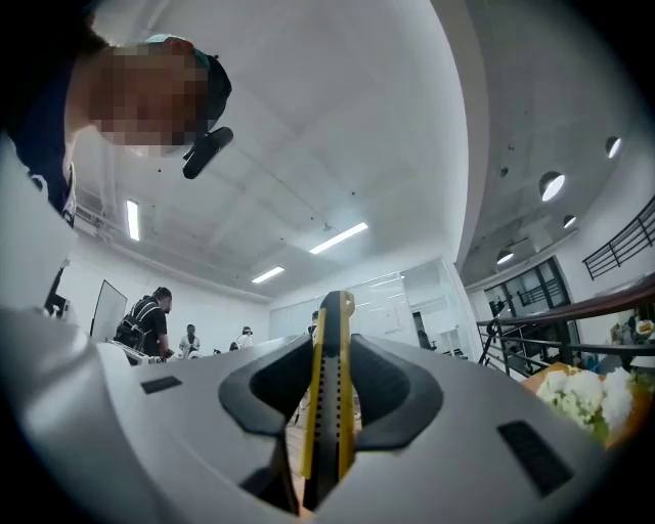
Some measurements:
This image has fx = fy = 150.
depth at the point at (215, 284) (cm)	409
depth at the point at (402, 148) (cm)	225
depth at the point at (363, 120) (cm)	187
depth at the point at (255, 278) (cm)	401
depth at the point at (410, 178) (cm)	273
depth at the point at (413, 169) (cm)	257
